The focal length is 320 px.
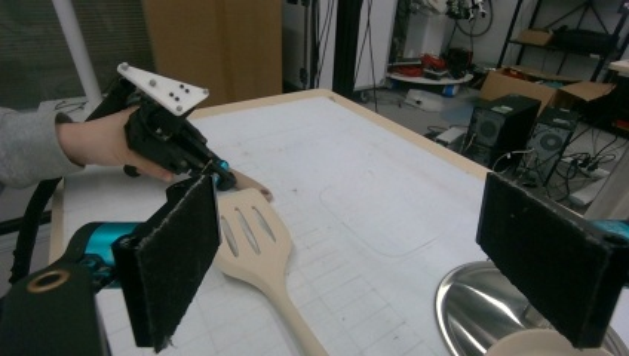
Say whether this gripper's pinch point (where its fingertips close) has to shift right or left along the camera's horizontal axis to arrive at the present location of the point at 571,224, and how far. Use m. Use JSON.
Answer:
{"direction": "right", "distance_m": 0.041}

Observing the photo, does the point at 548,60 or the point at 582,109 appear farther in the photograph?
the point at 548,60

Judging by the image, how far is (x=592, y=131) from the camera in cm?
221.7

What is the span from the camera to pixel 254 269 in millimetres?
291

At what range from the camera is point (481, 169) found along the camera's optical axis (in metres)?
0.493

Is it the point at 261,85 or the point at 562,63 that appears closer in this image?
the point at 261,85

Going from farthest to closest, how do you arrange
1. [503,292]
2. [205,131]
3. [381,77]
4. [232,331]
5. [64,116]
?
[381,77] → [205,131] → [64,116] → [503,292] → [232,331]

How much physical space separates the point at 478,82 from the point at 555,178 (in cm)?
150.7

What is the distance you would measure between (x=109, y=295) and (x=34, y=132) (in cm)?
21.1

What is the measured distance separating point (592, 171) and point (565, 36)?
126.4cm

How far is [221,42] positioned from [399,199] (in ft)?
5.627

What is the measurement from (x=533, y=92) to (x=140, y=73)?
2.505 metres

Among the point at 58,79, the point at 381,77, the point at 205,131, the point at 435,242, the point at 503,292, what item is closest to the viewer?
the point at 503,292

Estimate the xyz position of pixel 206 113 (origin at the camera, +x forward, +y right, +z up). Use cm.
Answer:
(65.3, -21.9, 12.9)

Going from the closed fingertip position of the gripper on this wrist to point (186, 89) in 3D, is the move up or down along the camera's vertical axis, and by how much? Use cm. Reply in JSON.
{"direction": "up", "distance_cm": 10.3}

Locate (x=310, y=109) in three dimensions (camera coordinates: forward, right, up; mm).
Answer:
(686, -9, 145)

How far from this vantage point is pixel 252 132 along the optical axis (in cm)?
57.9

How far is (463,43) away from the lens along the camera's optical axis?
3139 mm

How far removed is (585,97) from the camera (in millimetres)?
2001

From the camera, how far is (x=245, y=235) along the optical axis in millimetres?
314

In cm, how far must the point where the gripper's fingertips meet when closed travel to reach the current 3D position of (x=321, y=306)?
20.2

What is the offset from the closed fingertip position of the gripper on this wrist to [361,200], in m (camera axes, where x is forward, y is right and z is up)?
(0.302, 0.050, -0.024)

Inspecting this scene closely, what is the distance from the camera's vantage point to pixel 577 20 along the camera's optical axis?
248.8 centimetres

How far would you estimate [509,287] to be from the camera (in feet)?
0.981

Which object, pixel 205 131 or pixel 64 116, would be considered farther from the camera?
pixel 205 131

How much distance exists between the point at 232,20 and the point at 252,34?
139mm

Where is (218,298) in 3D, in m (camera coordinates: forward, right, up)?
(0.286, -0.085, -0.108)
